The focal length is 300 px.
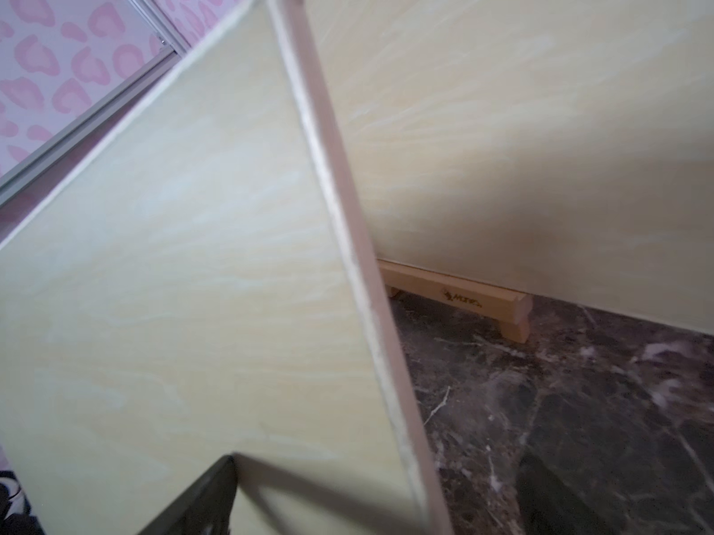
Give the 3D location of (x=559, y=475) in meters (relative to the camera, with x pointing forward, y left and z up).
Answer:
(0.176, -0.125, -0.119)

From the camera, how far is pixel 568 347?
0.705ft

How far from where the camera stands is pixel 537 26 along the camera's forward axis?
0.146 m

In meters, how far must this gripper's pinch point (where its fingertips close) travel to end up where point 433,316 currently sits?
0.225

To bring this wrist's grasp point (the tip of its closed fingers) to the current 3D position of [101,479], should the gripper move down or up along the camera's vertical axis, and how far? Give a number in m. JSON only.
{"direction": "down", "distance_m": 0.050}

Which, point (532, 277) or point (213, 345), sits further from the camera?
point (532, 277)

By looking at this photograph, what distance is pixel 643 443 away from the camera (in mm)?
162

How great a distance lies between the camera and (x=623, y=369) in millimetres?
187

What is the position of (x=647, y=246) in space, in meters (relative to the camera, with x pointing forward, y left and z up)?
(0.141, -0.144, 0.010)

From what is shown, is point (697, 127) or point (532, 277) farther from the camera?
point (532, 277)

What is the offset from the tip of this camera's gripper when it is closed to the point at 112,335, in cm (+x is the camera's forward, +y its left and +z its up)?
(2.0, 9.9, 2.8)

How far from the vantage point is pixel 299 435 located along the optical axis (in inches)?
2.96

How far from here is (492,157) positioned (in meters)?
0.190

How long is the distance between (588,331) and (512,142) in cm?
14.3

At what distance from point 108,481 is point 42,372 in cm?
6.2

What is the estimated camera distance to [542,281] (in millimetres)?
191

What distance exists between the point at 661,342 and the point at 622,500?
0.094 metres

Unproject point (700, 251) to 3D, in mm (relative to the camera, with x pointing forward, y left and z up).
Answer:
(126, -155, 7)

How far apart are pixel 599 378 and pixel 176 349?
0.798ft

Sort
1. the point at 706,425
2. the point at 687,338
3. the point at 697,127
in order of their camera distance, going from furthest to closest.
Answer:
the point at 687,338 > the point at 706,425 > the point at 697,127

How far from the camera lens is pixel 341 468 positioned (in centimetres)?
7.0

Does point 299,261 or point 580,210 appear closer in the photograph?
point 299,261

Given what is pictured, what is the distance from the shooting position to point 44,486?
0.225 m

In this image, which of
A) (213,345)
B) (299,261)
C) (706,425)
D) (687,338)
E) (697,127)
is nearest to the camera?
(299,261)

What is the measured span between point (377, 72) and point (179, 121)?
21.9 centimetres

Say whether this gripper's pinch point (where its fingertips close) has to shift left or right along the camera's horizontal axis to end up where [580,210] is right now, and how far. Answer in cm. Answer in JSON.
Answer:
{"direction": "right", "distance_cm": 11.3}

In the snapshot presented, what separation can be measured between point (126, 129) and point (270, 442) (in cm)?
8.4
